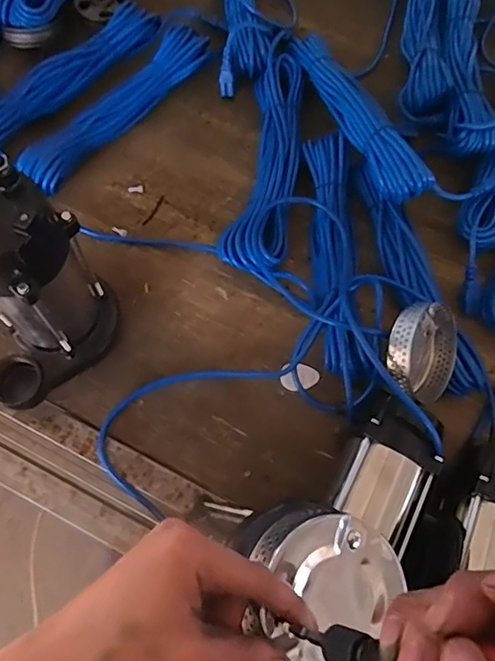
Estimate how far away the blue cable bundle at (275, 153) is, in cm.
72.6
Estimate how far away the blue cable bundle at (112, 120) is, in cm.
73.7
